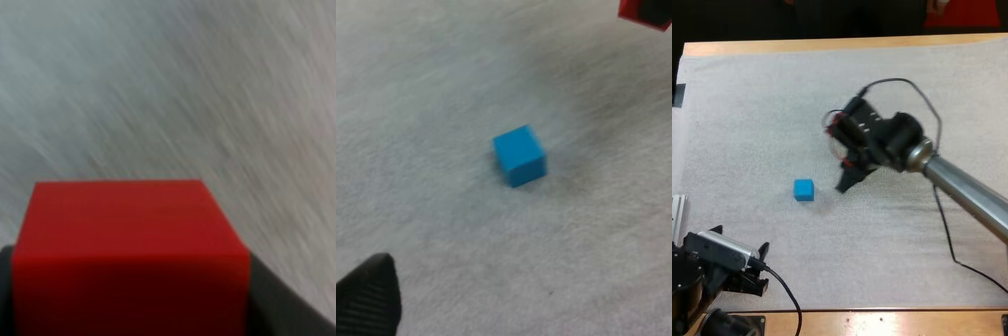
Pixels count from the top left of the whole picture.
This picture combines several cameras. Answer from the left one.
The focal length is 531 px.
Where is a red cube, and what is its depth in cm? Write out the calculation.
Pixel: (130, 252)
Endpoints: (12, 258), (248, 258)
Span in pixels = 248 − 12 = 236 px
Physical span ≈ 4.1 cm
Depth = focal length × physical span / span in pixels = 531 × 4.1 / 236 = 9.2 cm
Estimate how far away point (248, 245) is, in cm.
27.8
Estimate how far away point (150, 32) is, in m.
0.253
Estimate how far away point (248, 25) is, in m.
0.272
